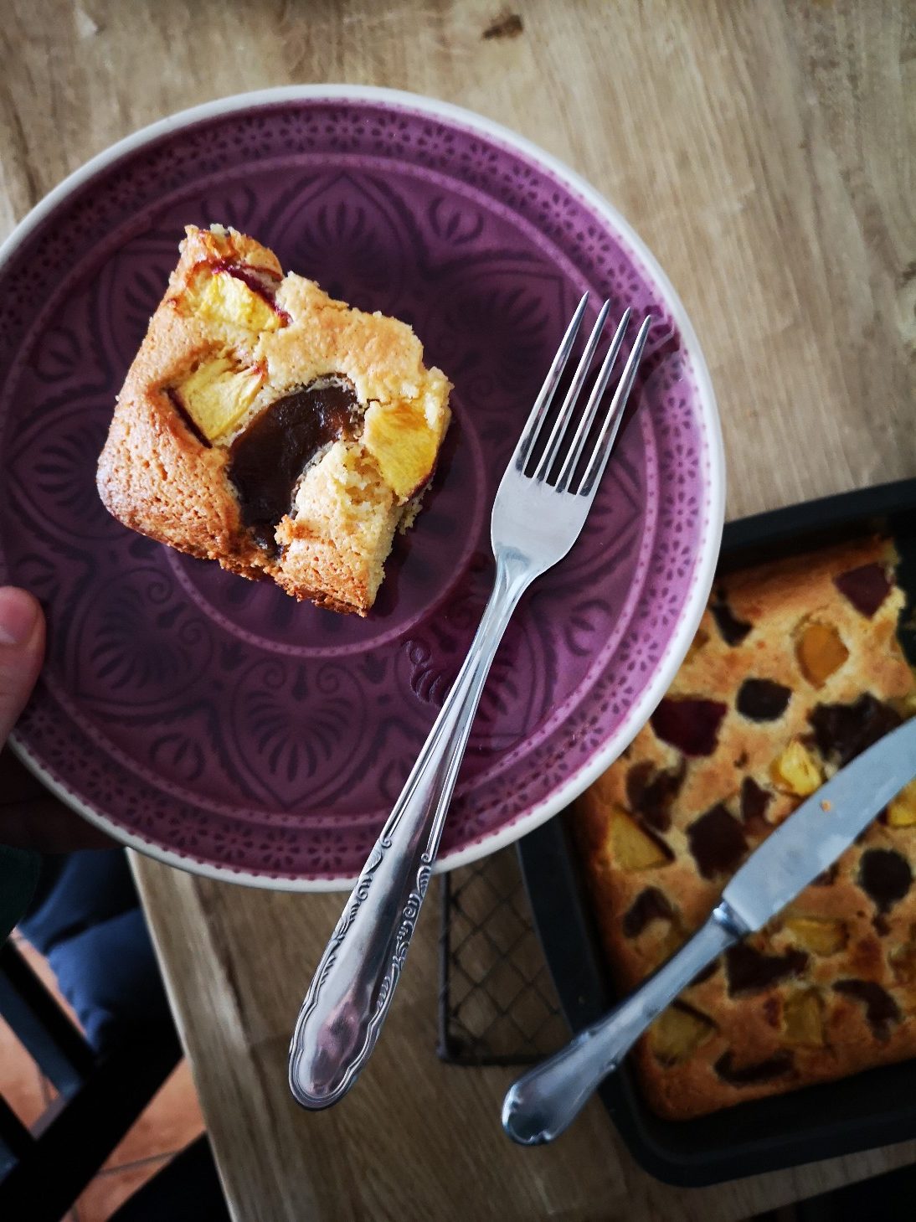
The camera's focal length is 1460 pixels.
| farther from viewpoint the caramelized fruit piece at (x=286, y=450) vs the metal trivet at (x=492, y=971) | the metal trivet |
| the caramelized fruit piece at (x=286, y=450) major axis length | 4.1 centimeters |
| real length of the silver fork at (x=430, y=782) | 20.8 centimeters |
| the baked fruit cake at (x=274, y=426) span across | 8.4 centimeters |
